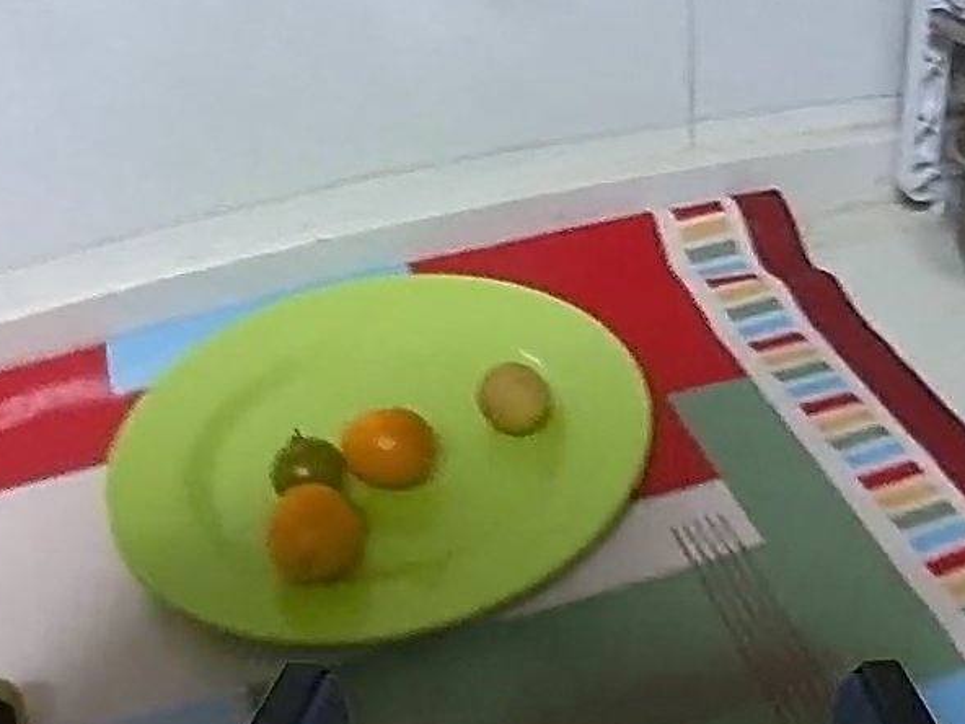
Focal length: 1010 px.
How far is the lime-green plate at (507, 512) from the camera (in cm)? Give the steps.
Real span ≈ 21.6 cm
Edge pixels: (111, 519), (649, 399)
Span in the image = √((649 − 111)² + (519 − 399)²) = 551 px
Depth = focal length × real span / span in the image = 1010 × 21.6 / 551 = 39.6 cm
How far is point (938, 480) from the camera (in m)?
0.378
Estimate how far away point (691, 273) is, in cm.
49.3
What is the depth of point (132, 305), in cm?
45.1
